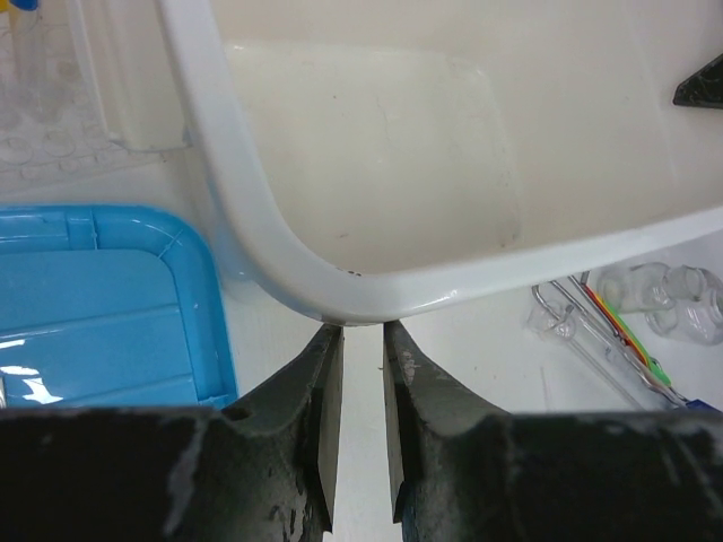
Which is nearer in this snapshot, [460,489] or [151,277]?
[460,489]

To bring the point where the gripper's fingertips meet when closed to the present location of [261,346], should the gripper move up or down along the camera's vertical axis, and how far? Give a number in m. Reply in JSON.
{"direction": "down", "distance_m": 0.030}

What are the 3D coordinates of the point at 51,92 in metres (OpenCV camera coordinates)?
(-0.186, -0.105, 0.256)

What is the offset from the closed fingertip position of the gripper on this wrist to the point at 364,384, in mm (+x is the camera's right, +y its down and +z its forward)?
(0, 61, 160)

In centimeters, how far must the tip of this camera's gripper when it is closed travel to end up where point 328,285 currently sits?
3.6

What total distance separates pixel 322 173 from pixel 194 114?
214mm

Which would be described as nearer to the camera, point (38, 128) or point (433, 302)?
point (433, 302)

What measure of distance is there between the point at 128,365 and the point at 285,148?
0.570 ft

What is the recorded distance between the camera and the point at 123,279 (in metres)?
0.25

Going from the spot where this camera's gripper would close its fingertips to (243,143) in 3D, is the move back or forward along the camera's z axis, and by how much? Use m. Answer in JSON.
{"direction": "back", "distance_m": 0.033}

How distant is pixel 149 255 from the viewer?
257mm

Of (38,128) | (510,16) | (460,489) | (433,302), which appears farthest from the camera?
(510,16)

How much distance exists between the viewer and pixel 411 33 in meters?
0.34

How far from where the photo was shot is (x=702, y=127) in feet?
0.94

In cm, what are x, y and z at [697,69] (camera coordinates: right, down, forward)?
(21.8, -13.3, 28.8)

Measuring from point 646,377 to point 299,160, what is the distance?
394 millimetres

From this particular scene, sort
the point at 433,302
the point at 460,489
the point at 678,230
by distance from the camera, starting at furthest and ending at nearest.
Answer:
the point at 678,230 → the point at 433,302 → the point at 460,489

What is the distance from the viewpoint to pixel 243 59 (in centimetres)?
31.2

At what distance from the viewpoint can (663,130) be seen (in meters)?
0.31

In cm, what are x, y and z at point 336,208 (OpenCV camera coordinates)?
(-2.4, -4.5, 32.4)

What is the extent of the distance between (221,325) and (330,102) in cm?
18.7

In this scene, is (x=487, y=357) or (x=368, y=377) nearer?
(x=368, y=377)

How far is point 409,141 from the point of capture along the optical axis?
363 millimetres

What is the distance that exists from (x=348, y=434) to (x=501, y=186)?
25.0 cm

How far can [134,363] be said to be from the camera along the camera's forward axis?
0.797 ft

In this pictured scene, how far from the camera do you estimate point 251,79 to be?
0.31m

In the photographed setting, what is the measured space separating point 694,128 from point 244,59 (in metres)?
0.31
